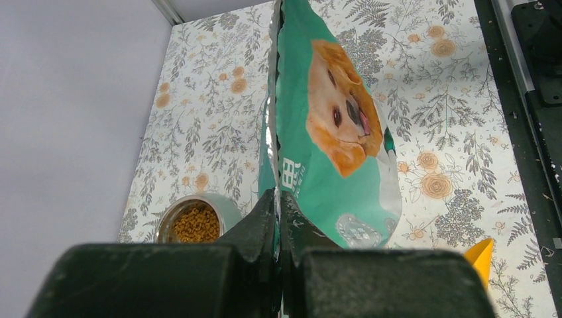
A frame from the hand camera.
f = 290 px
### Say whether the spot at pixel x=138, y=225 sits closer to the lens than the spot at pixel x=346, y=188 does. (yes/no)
no

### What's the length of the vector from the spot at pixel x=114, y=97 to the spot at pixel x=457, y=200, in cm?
66.9 centimeters

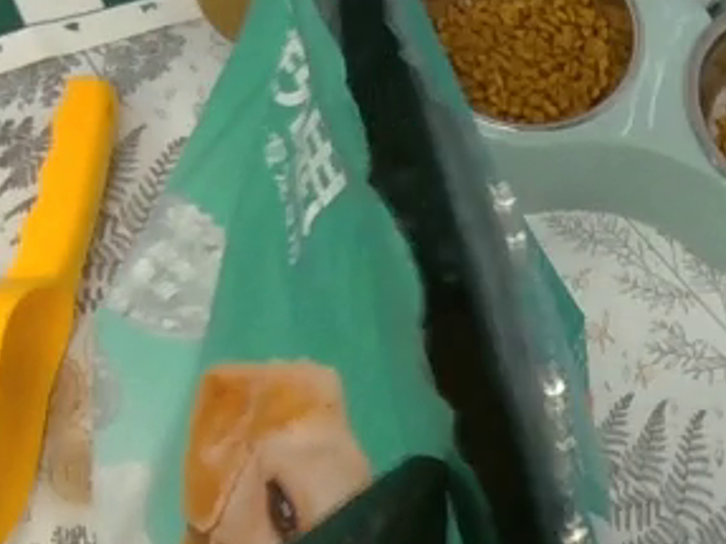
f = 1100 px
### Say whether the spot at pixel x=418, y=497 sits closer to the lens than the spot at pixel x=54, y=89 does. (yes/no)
yes

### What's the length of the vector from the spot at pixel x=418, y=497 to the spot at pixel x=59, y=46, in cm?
49.7 centimeters

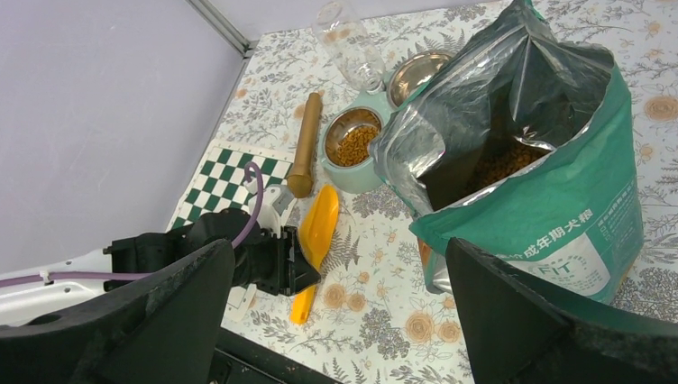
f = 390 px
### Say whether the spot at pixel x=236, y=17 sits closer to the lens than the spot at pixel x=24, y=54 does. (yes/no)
no

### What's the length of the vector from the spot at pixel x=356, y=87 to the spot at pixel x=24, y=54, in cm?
60.2 centimeters

